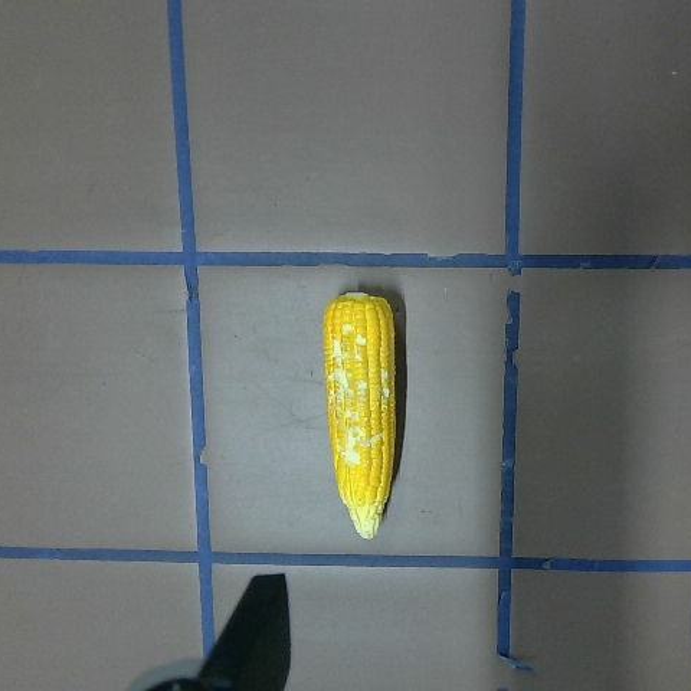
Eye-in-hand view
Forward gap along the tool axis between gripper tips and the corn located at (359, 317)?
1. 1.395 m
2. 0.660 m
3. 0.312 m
3
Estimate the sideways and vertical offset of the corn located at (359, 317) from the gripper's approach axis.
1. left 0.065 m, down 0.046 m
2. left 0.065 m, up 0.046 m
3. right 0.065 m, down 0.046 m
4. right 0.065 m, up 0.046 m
2
